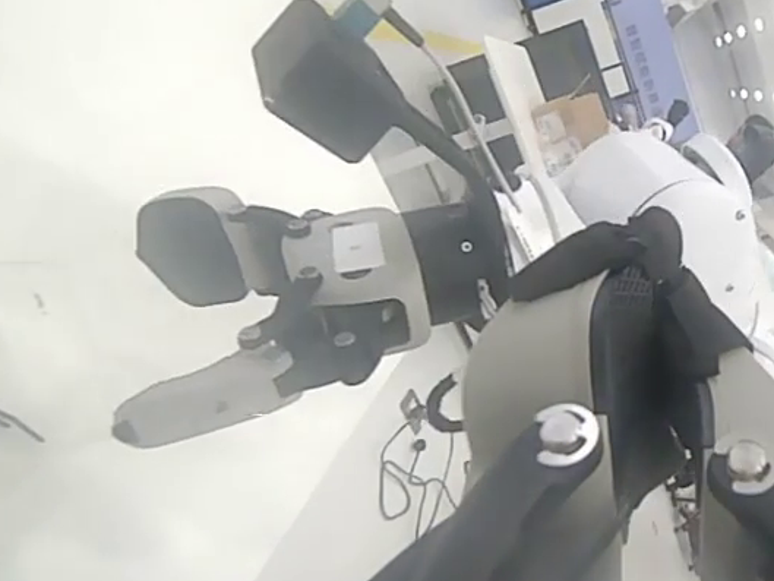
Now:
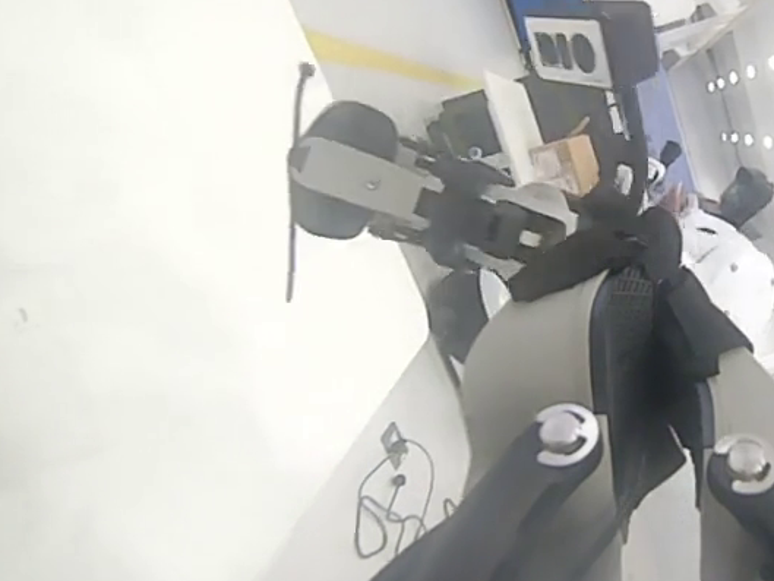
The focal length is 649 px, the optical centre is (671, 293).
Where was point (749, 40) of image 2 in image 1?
out of view
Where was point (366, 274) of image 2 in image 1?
hidden
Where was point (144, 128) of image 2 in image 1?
[142, 111]
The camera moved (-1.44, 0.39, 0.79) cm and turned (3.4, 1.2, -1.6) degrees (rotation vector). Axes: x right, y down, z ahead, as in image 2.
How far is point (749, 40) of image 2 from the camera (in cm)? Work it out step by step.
In image 1: out of view, so can't triangulate
Estimated depth ≈ 707.0 cm
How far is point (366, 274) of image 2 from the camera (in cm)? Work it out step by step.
In image 1: hidden, so can't triangulate
Estimated depth ≈ 74.4 cm
